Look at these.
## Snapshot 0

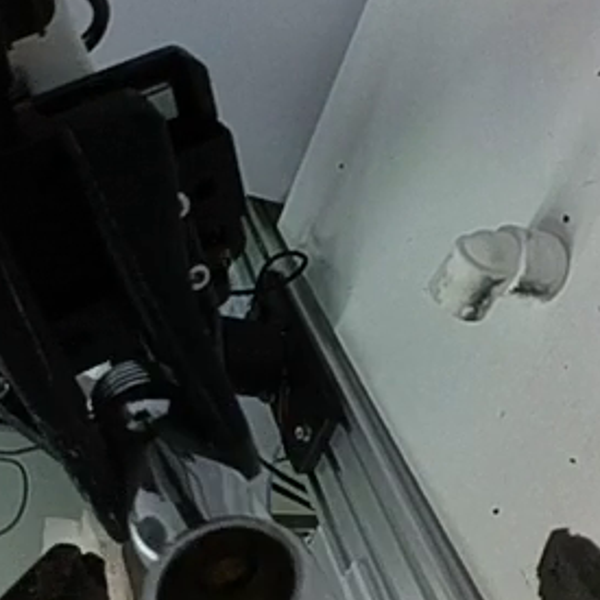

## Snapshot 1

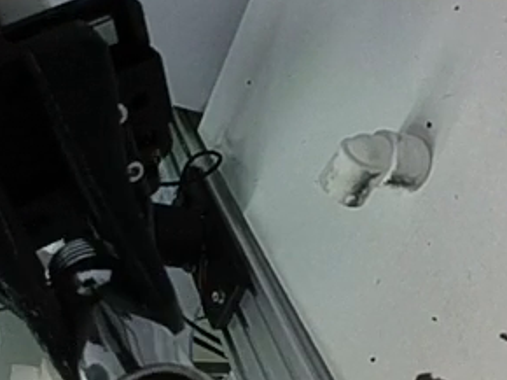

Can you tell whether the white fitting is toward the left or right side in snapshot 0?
Right.
